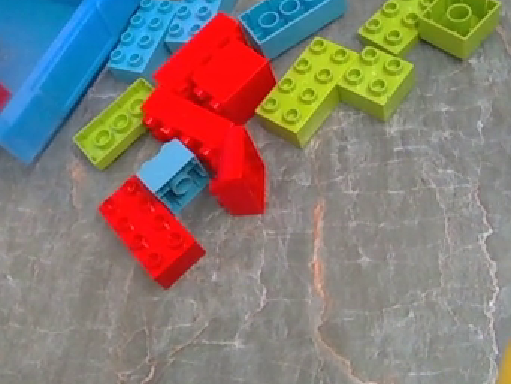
**Question:** Would moving the small red lego seen at 165,247 a bit to the left, as the camera sees it, bring it sideways closer to the light blue brick seen at 290,15?
[A] no
[B] yes
**Answer:** A

**Question:** If a flashlight at the light blue brick seen at 290,15 were aimed straight at the small red lego seen at 165,247, which way across the photo would its beam point, right or left?
[A] left
[B] right
**Answer:** A

